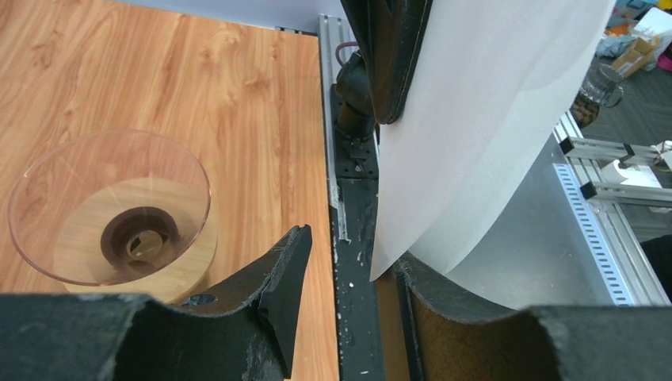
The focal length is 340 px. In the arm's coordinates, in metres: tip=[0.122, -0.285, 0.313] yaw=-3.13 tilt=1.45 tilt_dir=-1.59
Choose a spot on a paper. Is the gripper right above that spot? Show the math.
Paper: at (505, 59)
Spot straight below the gripper: (284, 340)
Error right in the image ≈ 0.025 m
Error up in the image ≈ 0.012 m
Image right, in the arm's axes = (cos(yaw), sin(yaw)) = (cos(-3.13), sin(-3.13)) = (-1.000, -0.012)
Image up, in the arm's axes = (-sin(yaw), cos(yaw)) = (0.012, -1.000)
Move = error right × image right + error up × image up = 0.025 × (-1.000, -0.012) + 0.012 × (0.012, -1.000) = (-0.025, -0.012) m
New position = tip + move = (0.122, -0.285) + (-0.025, -0.012) = (0.097, -0.297) m
Distance to move = √((-0.025)² + (-0.012)²) = 0.028 m
Lined up (within 0.02 m)? 0.028 ≥ 0.02, so no
